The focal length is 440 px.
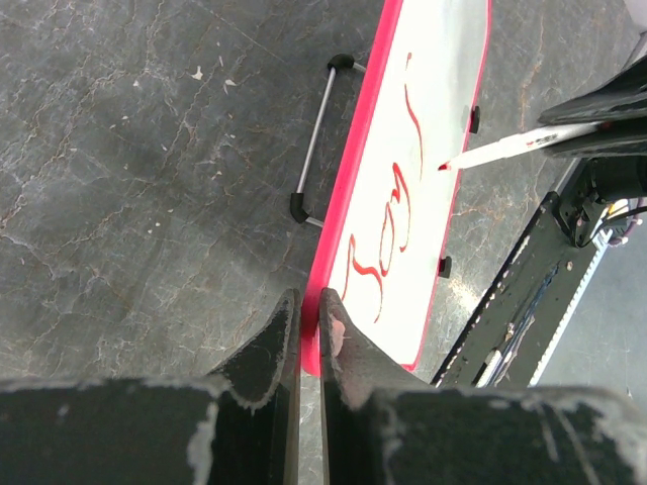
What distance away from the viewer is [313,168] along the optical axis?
1.230ft

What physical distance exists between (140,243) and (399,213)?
0.606ft

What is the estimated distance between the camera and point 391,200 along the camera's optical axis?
0.686 ft

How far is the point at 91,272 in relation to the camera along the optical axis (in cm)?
28.8

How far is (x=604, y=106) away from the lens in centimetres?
19.3

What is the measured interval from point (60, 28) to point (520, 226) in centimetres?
47.7

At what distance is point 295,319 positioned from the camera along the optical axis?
115mm

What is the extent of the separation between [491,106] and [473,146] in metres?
0.058

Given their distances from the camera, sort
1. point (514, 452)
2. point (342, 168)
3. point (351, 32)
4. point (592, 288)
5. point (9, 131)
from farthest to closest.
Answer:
point (592, 288) → point (351, 32) → point (9, 131) → point (342, 168) → point (514, 452)

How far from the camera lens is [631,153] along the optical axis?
0.645 feet

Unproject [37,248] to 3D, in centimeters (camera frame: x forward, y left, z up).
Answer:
(27.3, 18.2, -0.4)

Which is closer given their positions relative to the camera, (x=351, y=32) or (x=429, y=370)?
(x=351, y=32)

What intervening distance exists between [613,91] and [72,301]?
330 mm

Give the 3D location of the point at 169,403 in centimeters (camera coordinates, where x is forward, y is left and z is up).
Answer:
(3.3, 1.2, -1.2)

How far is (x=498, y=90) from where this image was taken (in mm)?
499

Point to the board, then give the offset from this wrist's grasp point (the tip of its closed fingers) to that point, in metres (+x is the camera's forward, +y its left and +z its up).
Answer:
(422, 101), offset (0.076, -0.055, 0.092)

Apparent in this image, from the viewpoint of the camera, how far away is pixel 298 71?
0.370 metres

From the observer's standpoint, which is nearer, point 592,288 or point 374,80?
point 374,80

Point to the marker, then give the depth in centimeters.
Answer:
(513, 149), 21.1 centimeters
